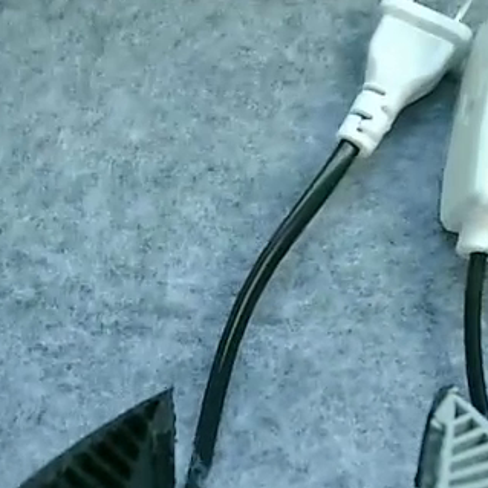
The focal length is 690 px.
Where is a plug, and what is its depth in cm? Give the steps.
Location: (418, 43)
Edges: (367, 53), (441, 77)
Size in pixels = √((441 - 367)² + (77 - 53)²) = 78 px
Physical size ≈ 1.8 cm
Distance = focal length · physical size / size in pixels = 690 · 1.8 / 78 = 15.9 cm
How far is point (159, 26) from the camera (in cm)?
17.7
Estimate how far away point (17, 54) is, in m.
0.178
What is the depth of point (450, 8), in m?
0.171
